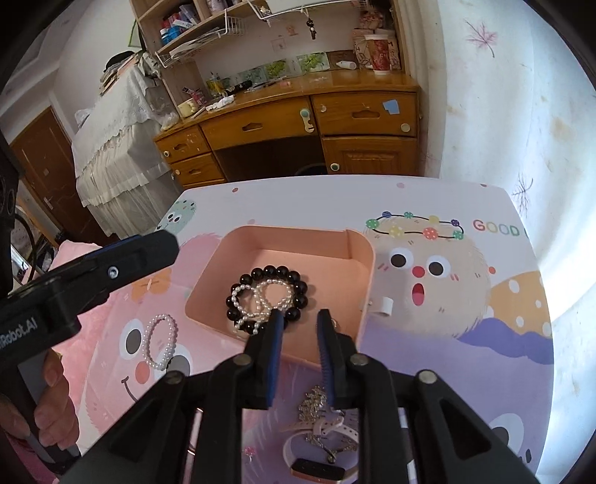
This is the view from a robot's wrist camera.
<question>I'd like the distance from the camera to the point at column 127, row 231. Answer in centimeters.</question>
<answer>It's roughly 145.6 centimeters from the lens.</answer>
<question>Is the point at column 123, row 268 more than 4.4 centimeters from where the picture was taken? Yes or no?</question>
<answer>yes</answer>
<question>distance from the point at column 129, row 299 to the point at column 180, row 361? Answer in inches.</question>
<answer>Roughly 7.4 inches in a straight line.</answer>
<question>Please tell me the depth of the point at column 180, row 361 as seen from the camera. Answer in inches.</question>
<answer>It's about 8.9 inches away.</answer>
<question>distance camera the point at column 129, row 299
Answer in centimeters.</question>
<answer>Roughly 31.5 centimeters from the viewpoint.</answer>
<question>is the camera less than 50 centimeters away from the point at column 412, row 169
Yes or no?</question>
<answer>no</answer>
